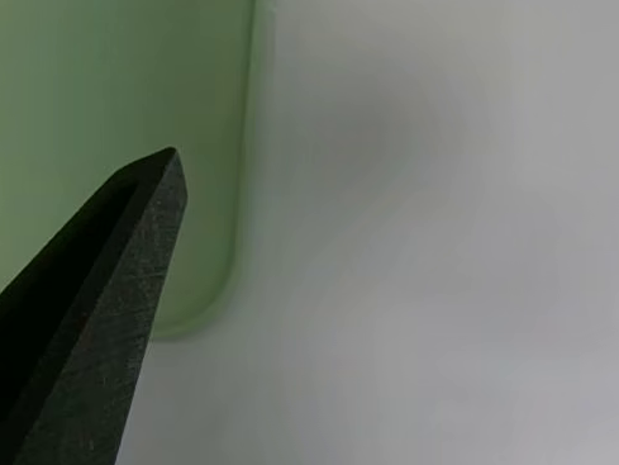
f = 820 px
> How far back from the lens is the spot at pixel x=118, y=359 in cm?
9.8
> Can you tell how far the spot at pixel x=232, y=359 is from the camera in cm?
33.5
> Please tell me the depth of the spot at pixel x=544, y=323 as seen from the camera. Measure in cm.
32.1
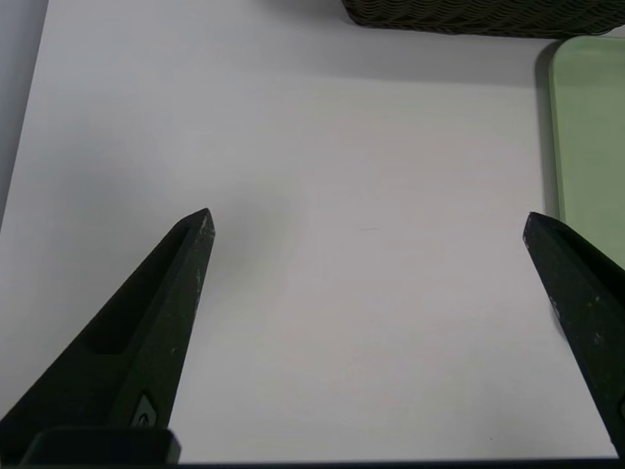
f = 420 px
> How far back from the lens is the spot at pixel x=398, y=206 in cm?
32.2
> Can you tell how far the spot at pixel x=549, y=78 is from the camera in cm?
33.8
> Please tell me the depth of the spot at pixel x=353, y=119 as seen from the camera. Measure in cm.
34.0
